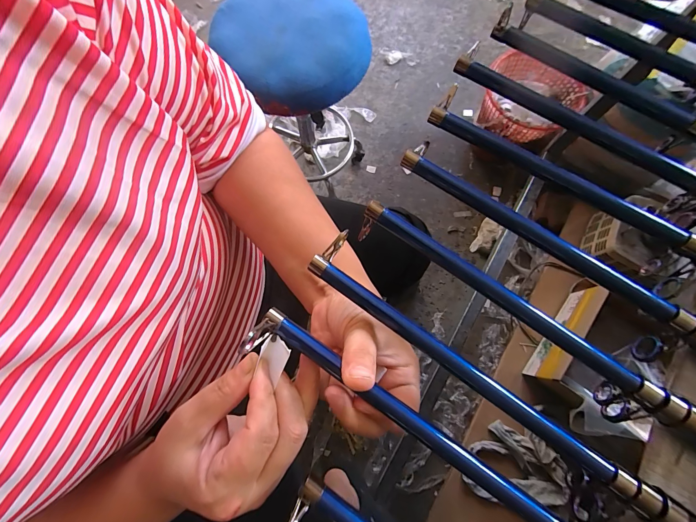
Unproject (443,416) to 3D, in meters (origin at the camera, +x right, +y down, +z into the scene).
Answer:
(0.279, 0.456, 0.919)

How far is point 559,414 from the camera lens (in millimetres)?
768

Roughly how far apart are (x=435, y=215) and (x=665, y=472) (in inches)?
37.49

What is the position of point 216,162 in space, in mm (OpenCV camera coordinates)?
(-116, -87, 279)

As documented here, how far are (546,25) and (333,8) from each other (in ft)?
3.415

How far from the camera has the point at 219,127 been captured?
255mm

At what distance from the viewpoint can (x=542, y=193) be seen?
105.7 centimetres

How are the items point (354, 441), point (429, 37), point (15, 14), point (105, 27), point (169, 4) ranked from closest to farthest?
point (15, 14) → point (105, 27) → point (169, 4) → point (354, 441) → point (429, 37)

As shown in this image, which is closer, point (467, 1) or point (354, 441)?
point (354, 441)

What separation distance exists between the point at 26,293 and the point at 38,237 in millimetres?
28

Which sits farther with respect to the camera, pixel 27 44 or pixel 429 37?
pixel 429 37

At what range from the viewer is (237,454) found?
16.4 cm

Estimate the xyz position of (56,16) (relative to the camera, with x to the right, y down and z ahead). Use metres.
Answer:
(-0.132, -0.111, 0.143)

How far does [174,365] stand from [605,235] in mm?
1019

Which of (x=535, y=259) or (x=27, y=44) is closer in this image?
(x=27, y=44)

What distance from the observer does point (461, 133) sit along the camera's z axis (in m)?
0.234

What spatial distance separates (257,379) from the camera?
182 mm

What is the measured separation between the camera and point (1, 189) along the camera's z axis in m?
0.143

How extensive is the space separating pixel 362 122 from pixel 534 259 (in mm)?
760

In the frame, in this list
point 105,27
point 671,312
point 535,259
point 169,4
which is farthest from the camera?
point 535,259

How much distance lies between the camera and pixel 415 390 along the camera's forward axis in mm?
207

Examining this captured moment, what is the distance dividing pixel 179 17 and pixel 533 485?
103.0 cm

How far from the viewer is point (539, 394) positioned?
2.614ft
